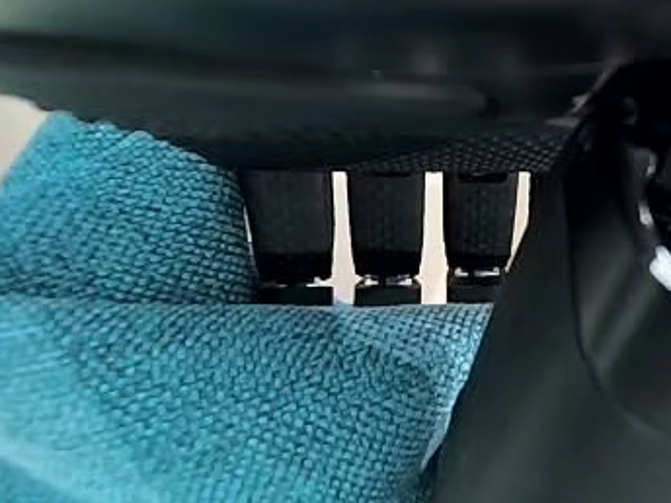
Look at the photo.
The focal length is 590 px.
The distance from the camera to the surface at [545, 197] comes out to 7 centimetres.
The distance from the camera to the surface at [371, 147] comes out to 8 centimetres.
The distance from the camera to the surface at [26, 369] comes out to 9 centimetres.
The distance from the camera to the surface at [18, 307] comes out to 9 centimetres.
The distance from the camera to the surface at [471, 260] comes out to 11 centimetres.
The distance from the camera to the surface at [601, 427] comes out to 7 centimetres.
The surface at [578, 410] lies at roughly 7 centimetres from the camera.
